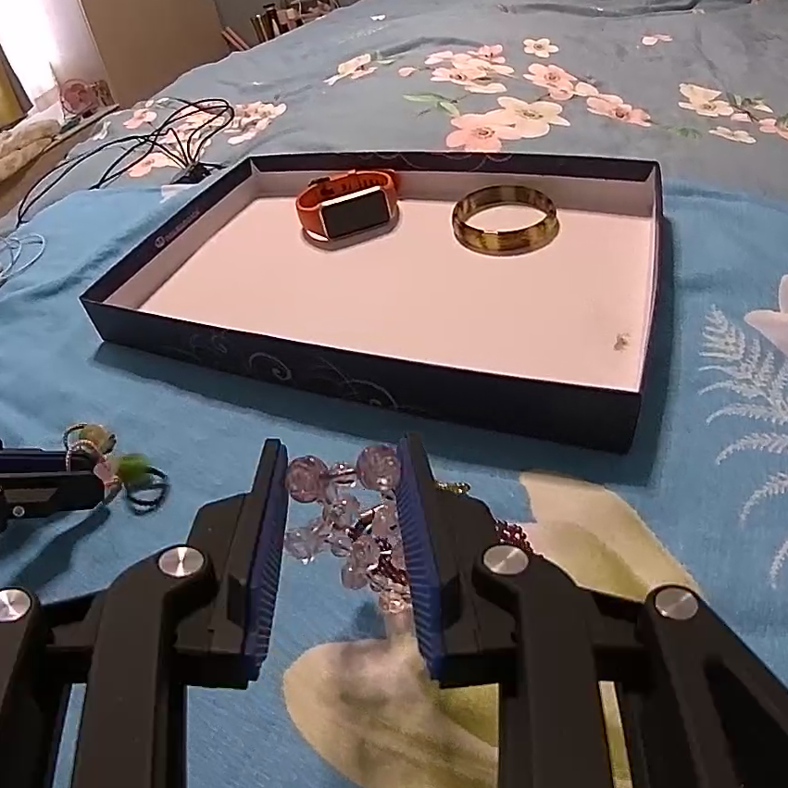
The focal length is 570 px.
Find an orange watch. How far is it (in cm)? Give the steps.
Position in the image: (347, 204)
Opposite edges: (298, 217), (397, 190)
Span in the image = √((397 - 298)² + (217 - 190)²) = 103 px
Real span ≈ 6.4 cm
Depth = focal length · real span / span in the image = 570 · 6.4 / 103 = 35.4 cm
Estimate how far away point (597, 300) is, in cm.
25.2
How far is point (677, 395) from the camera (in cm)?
19.7
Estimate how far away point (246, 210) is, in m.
0.42
